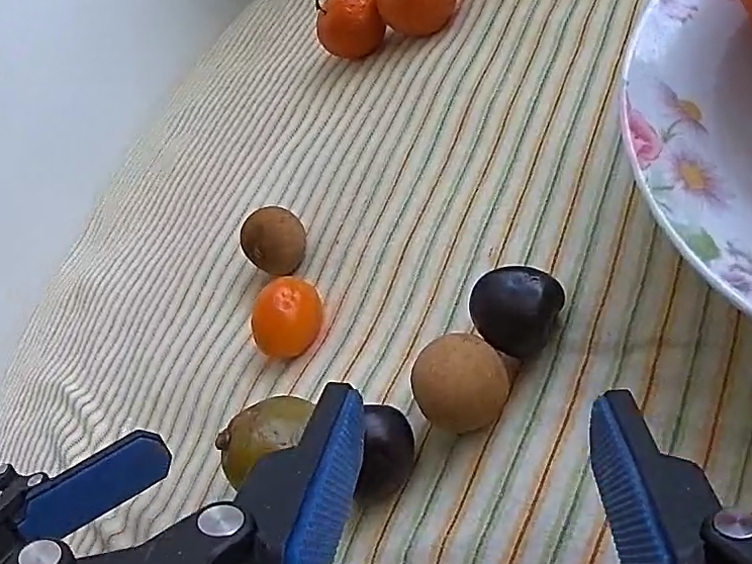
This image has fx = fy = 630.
**Suppose the image is cut in two down the middle and only the left piece is saved. Is the part of the flowered white plate at <749, 143> in the saved piece?
A: yes
B: no**
B

**Would the part of the flowered white plate at <749, 143> be in the half of this photo touching the neighbouring image if the neighbour went on the right?
A: no
B: yes**
B

